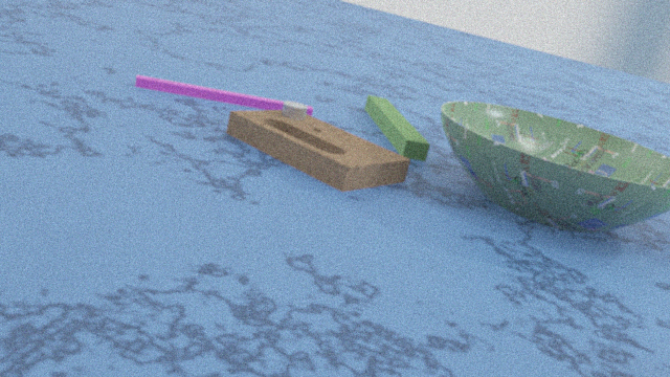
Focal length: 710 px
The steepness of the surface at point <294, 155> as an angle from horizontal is 90 degrees.
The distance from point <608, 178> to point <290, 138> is 0.163m.
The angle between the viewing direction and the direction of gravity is 72 degrees.
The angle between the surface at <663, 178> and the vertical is 32 degrees.
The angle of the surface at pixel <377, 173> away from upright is 0 degrees.
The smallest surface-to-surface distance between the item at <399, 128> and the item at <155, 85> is 0.052m.
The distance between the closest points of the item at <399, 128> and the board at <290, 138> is 0.042m.
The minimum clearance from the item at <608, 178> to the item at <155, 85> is 0.104m.
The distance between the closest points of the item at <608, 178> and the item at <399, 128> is 0.019m.
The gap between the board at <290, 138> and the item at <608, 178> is 0.025m.
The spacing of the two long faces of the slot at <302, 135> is 0.017m.
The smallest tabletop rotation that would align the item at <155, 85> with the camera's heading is 74 degrees.
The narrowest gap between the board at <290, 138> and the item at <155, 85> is 0.043m.
